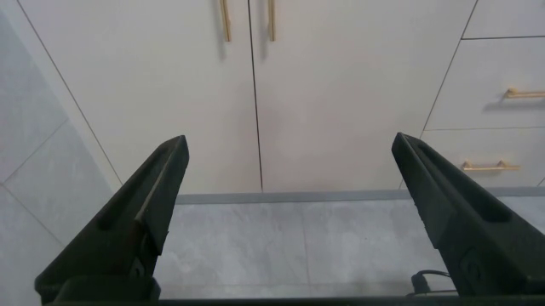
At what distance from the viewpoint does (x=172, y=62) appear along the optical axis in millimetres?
554

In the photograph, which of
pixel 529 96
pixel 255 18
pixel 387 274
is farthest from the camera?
pixel 387 274

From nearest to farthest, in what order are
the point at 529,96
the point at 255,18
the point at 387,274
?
the point at 255,18, the point at 529,96, the point at 387,274

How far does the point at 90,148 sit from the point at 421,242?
0.98 meters

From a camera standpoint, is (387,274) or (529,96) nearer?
(529,96)

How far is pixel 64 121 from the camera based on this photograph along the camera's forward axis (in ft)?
2.01

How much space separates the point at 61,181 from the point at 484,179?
1.15 metres

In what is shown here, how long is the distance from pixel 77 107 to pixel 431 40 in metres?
0.77

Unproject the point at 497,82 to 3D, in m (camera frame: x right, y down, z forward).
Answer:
(0.512, -0.169, 0.616)

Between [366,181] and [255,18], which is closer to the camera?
[255,18]

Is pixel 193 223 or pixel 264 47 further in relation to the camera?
pixel 193 223

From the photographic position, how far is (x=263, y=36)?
1.723ft

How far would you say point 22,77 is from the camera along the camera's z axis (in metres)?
0.51

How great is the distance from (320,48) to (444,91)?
0.31 meters

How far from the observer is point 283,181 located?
82.3 cm

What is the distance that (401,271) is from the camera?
0.78 m

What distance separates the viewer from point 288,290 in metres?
0.75

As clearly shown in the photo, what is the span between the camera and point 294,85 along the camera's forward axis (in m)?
0.60

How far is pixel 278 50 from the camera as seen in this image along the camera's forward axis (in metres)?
0.55

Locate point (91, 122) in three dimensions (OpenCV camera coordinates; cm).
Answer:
(-42.7, -8.1, 64.0)

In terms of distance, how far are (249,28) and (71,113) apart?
45.1 cm

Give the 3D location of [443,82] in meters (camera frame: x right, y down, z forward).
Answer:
(0.380, -0.166, 0.607)

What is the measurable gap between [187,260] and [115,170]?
33.2 centimetres
